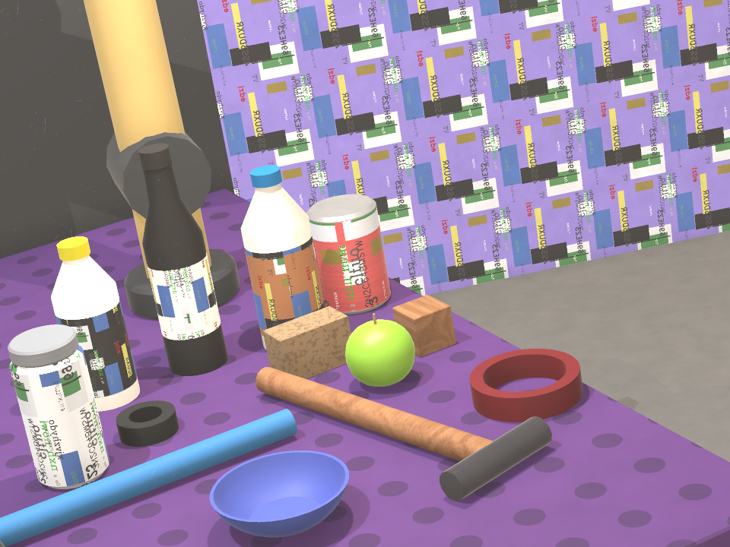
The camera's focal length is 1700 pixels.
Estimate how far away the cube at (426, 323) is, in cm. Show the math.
Real span ≈ 5.6 cm
Edges: (417, 298), (436, 350)
Apparent span = √((436 - 417)² + (350 - 298)²) = 55 px
Depth = focal length · real span / apparent span = 1700 · 5.6 / 55 = 173.1 cm
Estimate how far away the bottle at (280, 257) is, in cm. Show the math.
Real span ≈ 15.6 cm
Edges: (263, 166), (292, 319)
Apparent span = √((292 - 263)² + (319 - 166)²) = 156 px
Depth = focal length · real span / apparent span = 1700 · 15.6 / 156 = 170.0 cm
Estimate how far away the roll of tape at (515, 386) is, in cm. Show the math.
Real span ≈ 9.8 cm
Edges: (472, 393), (581, 377)
Apparent span = √((581 - 472)² + (393 - 377)²) = 110 px
Depth = focal length · real span / apparent span = 1700 · 9.8 / 110 = 151.5 cm
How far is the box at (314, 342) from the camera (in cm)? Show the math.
Real span ≈ 8.4 cm
Edges: (268, 360), (350, 330)
Apparent span = √((350 - 268)² + (360 - 330)²) = 87 px
Depth = focal length · real span / apparent span = 1700 · 8.4 / 87 = 164.1 cm
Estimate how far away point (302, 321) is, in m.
1.660
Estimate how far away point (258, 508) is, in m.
1.421
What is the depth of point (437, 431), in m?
1.456
